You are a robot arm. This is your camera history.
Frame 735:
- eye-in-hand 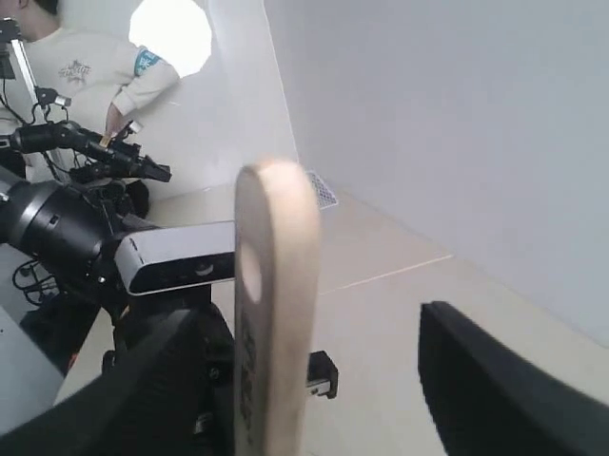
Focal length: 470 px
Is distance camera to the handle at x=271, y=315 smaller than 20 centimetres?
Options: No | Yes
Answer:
Yes
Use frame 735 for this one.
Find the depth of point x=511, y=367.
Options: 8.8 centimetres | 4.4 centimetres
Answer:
8.8 centimetres
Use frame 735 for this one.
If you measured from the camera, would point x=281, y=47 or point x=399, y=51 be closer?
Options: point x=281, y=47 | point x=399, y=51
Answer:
point x=399, y=51
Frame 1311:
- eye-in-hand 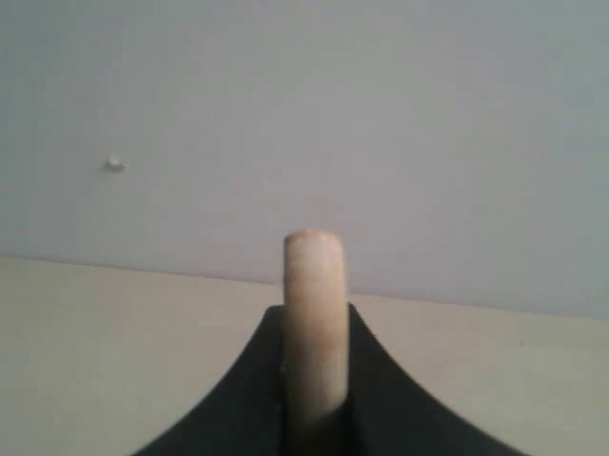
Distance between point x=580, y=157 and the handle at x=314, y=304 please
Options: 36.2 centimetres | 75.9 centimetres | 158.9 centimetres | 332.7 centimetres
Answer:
36.2 centimetres
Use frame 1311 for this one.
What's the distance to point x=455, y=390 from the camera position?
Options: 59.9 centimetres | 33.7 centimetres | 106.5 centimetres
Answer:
33.7 centimetres
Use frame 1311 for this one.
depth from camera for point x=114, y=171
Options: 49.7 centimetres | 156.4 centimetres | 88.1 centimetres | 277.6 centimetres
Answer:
49.7 centimetres
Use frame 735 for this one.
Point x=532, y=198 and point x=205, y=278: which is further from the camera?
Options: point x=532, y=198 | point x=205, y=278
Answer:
point x=532, y=198
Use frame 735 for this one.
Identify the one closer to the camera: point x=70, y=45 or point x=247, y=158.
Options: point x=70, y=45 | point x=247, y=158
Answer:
point x=70, y=45
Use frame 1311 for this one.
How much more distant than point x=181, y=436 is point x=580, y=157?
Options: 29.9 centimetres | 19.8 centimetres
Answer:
29.9 centimetres
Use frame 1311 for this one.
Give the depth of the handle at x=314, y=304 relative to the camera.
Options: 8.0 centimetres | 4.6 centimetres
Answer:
8.0 centimetres
